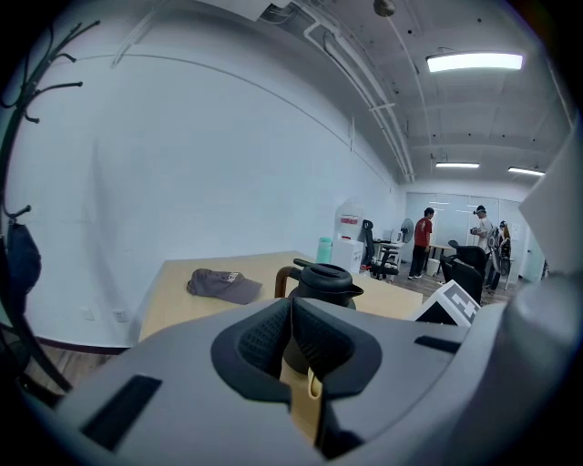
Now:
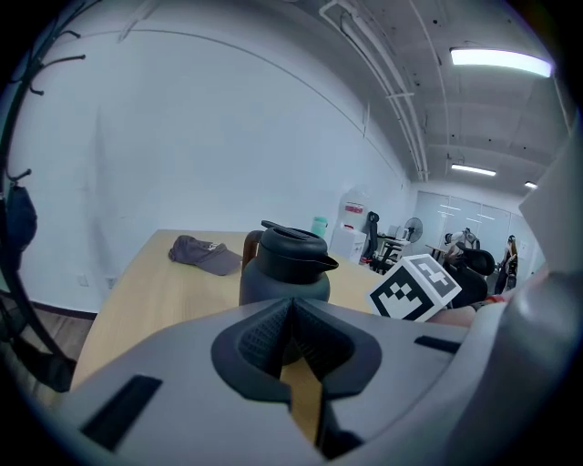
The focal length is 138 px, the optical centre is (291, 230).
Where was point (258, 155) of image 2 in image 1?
[257, 180]
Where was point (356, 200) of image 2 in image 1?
[351, 212]
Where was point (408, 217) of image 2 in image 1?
[401, 220]
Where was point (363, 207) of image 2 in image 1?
[357, 218]
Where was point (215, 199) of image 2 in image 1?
[220, 227]
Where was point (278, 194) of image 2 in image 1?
[278, 215]
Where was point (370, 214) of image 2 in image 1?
[364, 222]
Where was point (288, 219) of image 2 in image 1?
[289, 238]
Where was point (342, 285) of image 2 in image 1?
hidden
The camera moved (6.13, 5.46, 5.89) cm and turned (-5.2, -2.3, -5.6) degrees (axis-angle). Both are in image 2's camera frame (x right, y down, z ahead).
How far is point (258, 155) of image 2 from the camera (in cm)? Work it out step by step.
Match in image 1: (257, 180)
Lens distortion: too large to triangulate
Estimated depth: about 91.8 cm
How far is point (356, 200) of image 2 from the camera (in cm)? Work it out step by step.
Match in image 1: (351, 212)
Lens distortion: small
With the camera's turn undone = (351, 212) rotated by (5.2, 2.3, 5.6) degrees = (361, 205)
Disparity in x = 361 - 356 = 5 px, too small to triangulate
Estimated depth: about 145.8 cm
